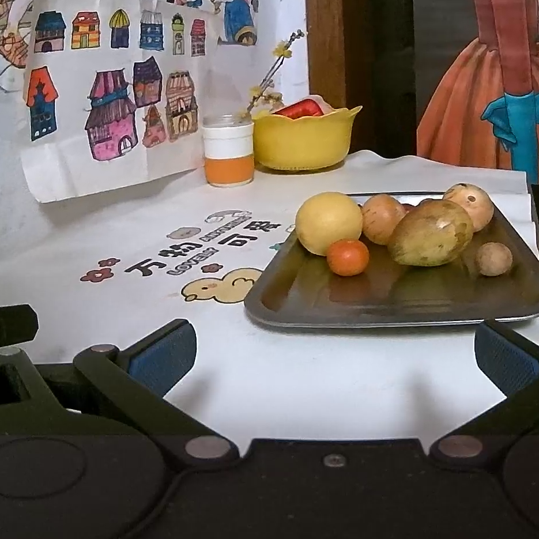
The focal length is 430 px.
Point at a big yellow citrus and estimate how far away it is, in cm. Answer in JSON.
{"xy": [328, 223], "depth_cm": 35.5}
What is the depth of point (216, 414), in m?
0.189
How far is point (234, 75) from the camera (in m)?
0.725
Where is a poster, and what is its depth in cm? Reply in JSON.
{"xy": [531, 53], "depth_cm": 87.4}
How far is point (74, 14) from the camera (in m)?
0.397
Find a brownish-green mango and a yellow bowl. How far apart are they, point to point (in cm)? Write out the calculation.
Brownish-green mango: pixel (429, 233), depth ≈ 31.8 cm
Yellow bowl: pixel (304, 139), depth ≈ 67.6 cm
Difference across the image ≈ 18.1 cm
Depth difference = 67.6 - 31.8 = 35.8 cm
Straight-line distance = √(difference across the image² + depth difference²) = √(18.1² + 35.8²) = 40.1 cm
